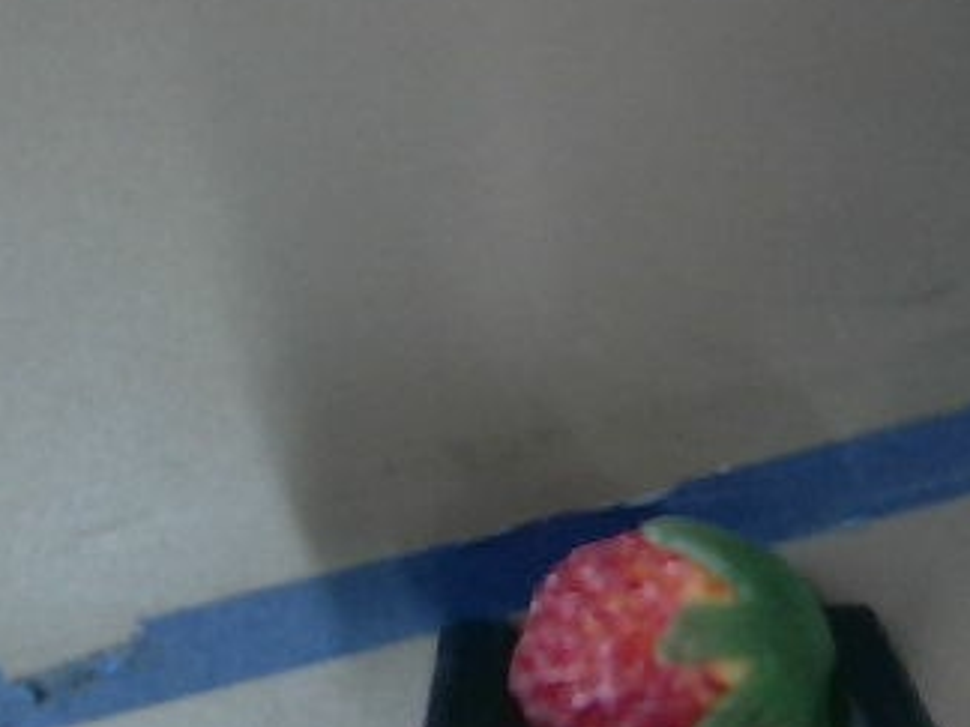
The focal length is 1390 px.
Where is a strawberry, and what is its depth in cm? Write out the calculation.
Position in the image: (672, 674)
Edges: (516, 697), (830, 697)
Span in pixels = 830 - 516 = 314 px
True span ≈ 3.1 cm
Distance = focal length * true span / span in pixels = 1390 * 3.1 / 314 = 13.7 cm
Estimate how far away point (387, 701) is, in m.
0.15
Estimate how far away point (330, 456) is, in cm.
14.8
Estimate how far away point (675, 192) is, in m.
0.15
